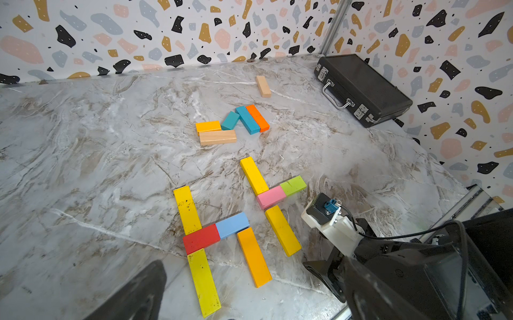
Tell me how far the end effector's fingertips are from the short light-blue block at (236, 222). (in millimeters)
255 mm
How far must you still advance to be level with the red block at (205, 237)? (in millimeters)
171 mm
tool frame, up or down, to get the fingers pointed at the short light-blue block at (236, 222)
down
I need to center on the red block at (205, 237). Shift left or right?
left
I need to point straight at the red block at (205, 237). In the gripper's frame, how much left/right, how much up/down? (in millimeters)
left 84 mm and down 162 mm
